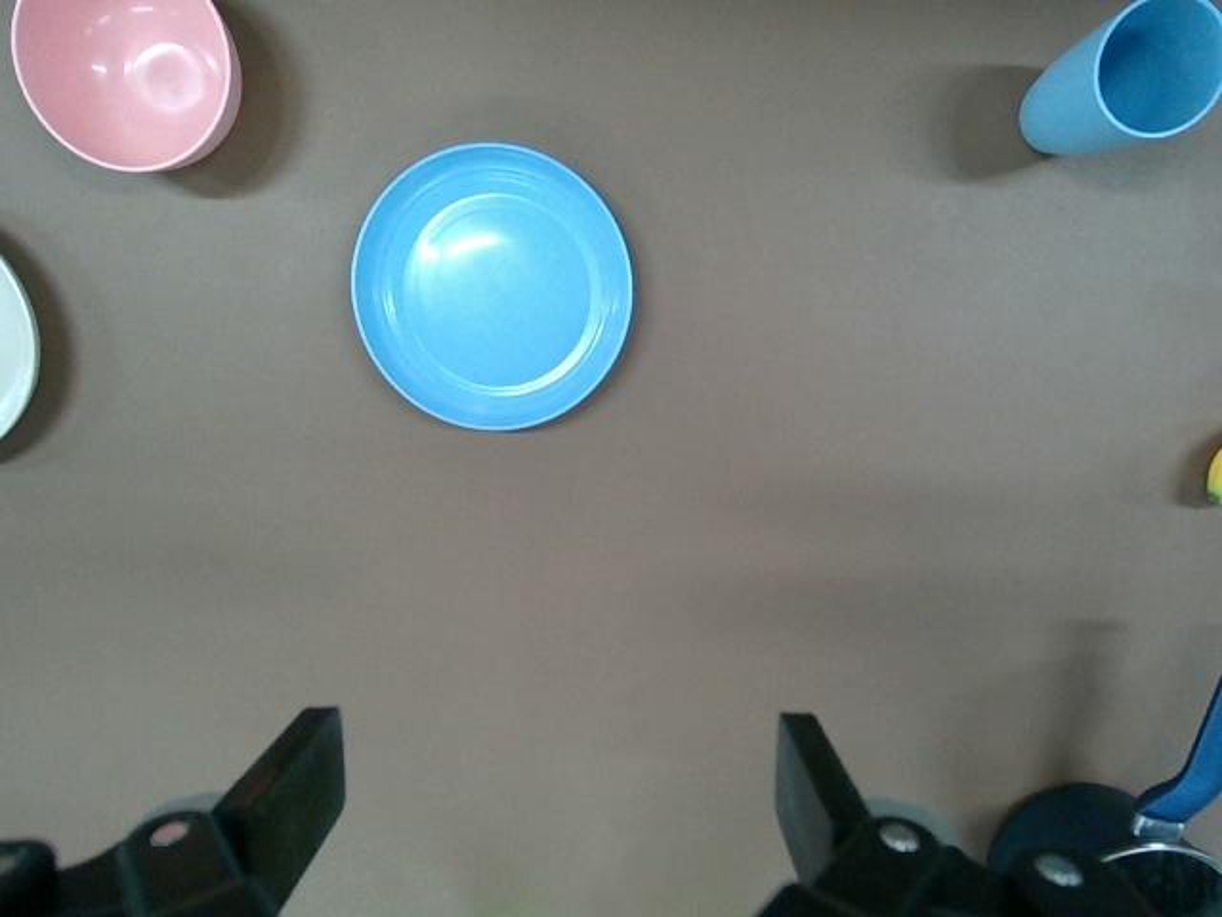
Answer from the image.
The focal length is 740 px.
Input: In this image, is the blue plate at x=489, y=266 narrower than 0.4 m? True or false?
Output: true
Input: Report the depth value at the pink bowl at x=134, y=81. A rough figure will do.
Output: Its depth is about 50 cm.
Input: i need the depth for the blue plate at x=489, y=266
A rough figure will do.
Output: I'd estimate 53 cm.
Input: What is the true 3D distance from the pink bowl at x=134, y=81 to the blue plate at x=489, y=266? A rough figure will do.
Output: Approximately 27 cm.
